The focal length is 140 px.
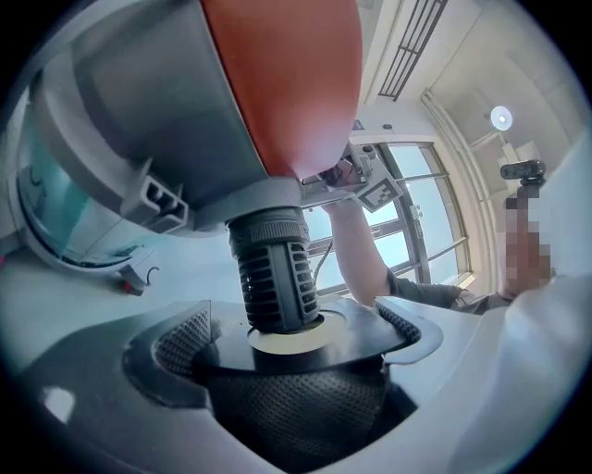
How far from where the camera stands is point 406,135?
2152 mm

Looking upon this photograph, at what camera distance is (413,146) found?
2401 millimetres

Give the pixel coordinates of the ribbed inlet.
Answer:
[273,278]

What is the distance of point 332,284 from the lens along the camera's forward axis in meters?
2.27

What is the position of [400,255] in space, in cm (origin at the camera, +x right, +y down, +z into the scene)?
(189.5, 37.7, 218.2)

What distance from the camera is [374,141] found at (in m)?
2.32

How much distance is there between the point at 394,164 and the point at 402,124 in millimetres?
1097

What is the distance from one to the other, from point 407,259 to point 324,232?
5.487 feet

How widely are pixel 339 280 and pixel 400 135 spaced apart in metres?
3.24

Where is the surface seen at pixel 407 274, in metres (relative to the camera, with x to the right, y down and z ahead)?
(2.069, 0.728, 2.135)

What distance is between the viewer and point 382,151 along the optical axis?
2368 mm

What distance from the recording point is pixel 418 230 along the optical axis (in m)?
2.14

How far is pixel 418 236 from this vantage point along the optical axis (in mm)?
2131

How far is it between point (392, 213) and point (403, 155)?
1506 millimetres

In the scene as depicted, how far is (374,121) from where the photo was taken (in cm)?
217.5
